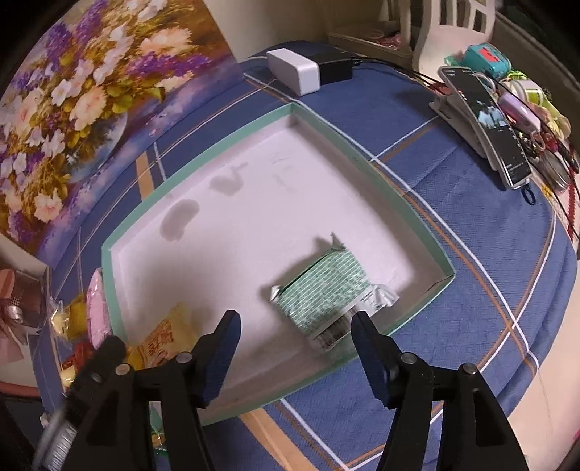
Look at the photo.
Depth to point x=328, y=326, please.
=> Roughly 137 millimeters.
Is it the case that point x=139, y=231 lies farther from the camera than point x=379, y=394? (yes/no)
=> Yes.
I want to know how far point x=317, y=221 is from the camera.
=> Roughly 188 millimeters.
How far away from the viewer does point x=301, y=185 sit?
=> Roughly 202 millimeters.
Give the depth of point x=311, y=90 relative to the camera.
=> Roughly 240 millimeters.
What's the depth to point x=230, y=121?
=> Roughly 259 millimeters.
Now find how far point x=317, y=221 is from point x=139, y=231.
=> Roughly 217 millimeters.
